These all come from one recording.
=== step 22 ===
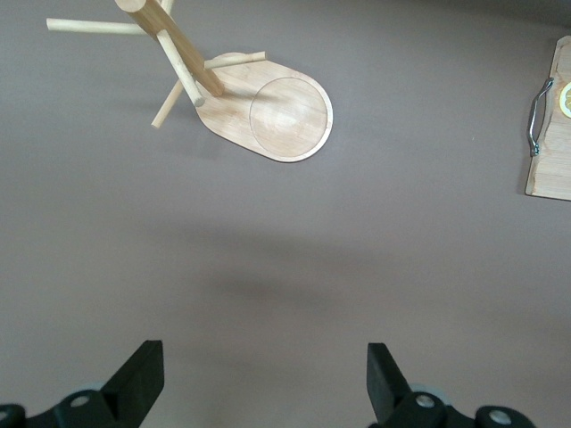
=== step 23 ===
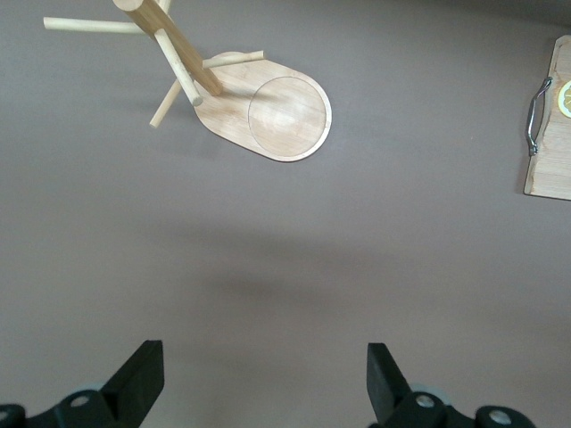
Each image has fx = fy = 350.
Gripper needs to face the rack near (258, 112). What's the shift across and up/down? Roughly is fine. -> 4cm to the left, 19cm up
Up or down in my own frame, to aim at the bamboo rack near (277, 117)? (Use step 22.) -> up
